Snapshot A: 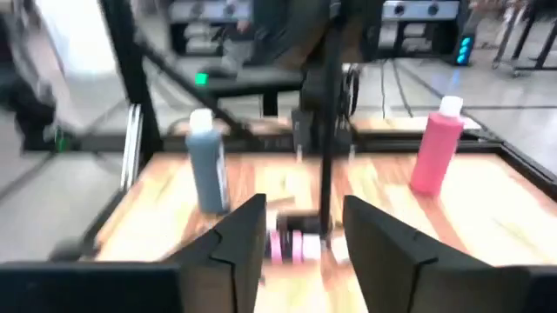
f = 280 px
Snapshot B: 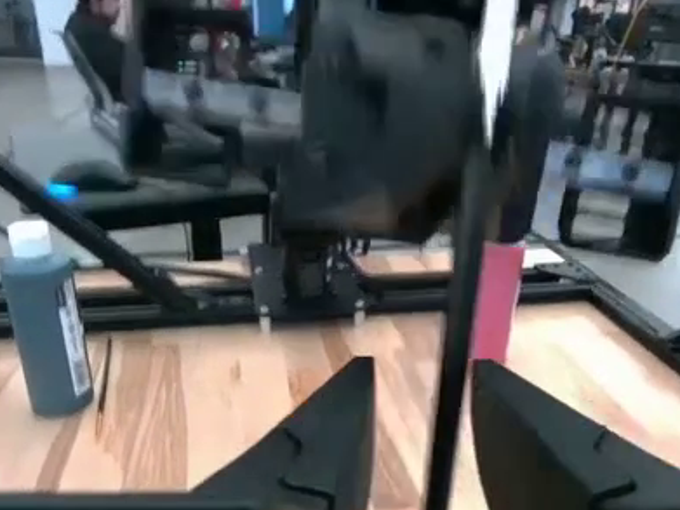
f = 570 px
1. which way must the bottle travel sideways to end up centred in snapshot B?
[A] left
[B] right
B
